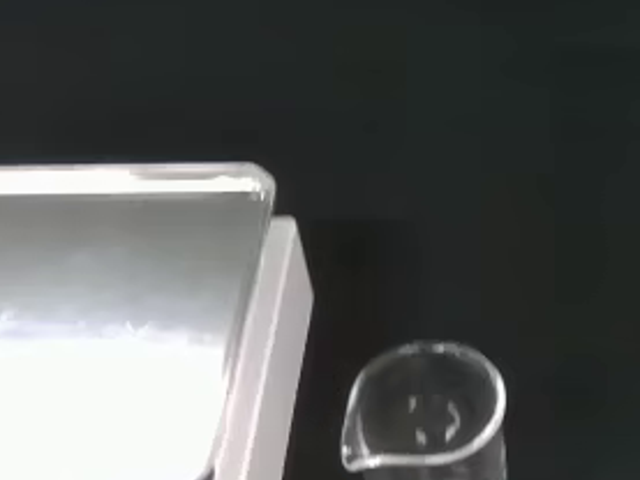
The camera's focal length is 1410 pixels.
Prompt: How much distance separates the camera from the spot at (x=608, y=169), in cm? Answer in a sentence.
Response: Seen from the camera, the spot at (x=608, y=169) lies at a depth of 65.7 centimetres.

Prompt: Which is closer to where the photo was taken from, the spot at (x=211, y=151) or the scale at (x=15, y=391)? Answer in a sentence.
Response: For the spot at (x=211, y=151) versus the scale at (x=15, y=391), closer to the camera is the scale at (x=15, y=391).

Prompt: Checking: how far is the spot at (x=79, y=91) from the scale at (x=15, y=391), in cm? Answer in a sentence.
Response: The spot at (x=79, y=91) and the scale at (x=15, y=391) sit about 28.0 centimetres from each other.

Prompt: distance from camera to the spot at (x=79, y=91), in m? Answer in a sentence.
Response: Measured from the camera, the spot at (x=79, y=91) is 0.754 metres away.

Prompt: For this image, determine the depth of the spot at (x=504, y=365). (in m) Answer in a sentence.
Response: The estimated depth of the spot at (x=504, y=365) from the camera is 0.580 metres.

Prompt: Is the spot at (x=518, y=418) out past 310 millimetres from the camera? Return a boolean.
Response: true

